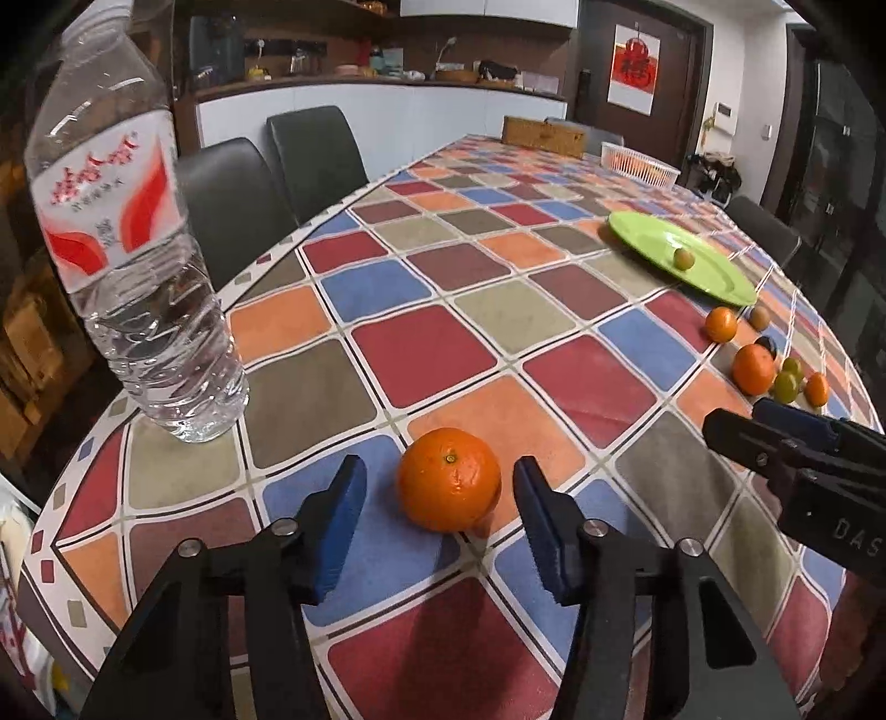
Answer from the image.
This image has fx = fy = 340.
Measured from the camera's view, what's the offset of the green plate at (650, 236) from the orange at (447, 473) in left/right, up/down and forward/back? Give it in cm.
27.5 to the right / 21.5 up / 24.9 forward
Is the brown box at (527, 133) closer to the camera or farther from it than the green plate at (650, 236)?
farther
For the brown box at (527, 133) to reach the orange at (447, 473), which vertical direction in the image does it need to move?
down
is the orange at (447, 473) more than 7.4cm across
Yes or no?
No.
